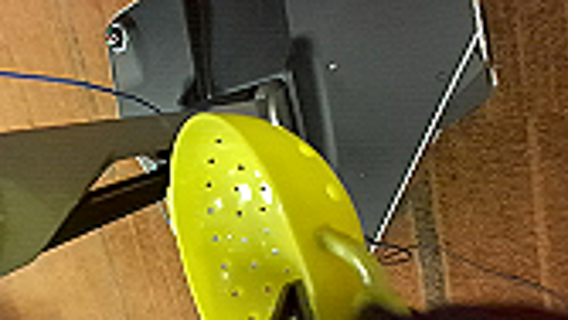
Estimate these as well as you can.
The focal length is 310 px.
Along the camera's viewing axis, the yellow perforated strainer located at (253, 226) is 19.5 cm out.
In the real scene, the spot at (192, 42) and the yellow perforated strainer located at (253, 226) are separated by 45.3 cm, point to point.
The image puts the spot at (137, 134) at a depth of 22.8 cm.
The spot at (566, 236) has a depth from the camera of 58.8 cm.
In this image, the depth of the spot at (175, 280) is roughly 114.8 cm.
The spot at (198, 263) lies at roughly 20.1 cm from the camera.
